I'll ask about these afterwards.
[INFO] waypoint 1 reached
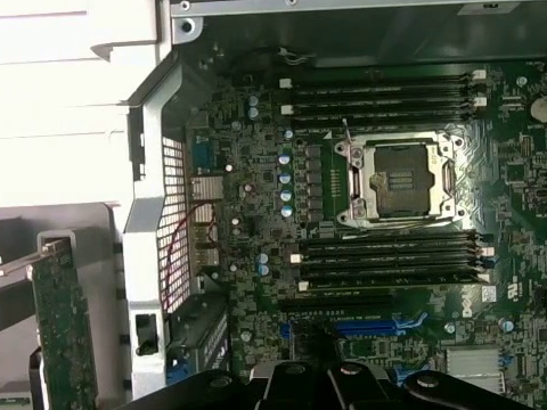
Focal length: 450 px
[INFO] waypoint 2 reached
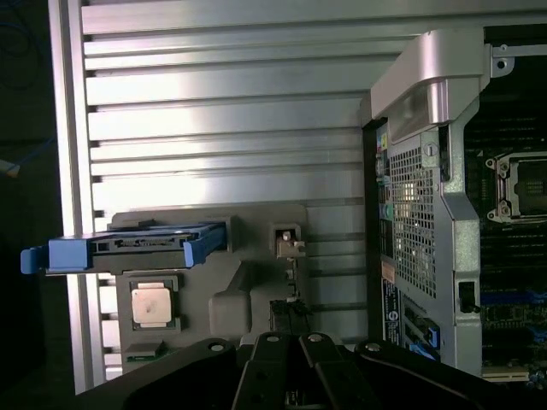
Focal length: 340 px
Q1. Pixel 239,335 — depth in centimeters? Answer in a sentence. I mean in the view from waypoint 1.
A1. It's 37.1 centimeters away.

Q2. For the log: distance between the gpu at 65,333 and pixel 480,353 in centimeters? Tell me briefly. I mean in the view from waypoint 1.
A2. 32.2 centimeters or so.

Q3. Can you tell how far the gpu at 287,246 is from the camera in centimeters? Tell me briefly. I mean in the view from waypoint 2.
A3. About 25.7 centimeters.

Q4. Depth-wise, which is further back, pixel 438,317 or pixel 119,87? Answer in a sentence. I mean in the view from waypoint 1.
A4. The more distant is pixel 438,317.

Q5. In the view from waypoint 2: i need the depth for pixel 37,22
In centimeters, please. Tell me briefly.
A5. About 124.3 centimeters from the camera.

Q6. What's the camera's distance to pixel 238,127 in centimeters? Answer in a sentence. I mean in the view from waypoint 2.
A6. I'd say 38.1 centimeters.

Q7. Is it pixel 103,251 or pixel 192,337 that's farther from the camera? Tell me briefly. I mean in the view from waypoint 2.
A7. Pixel 192,337, by depth.

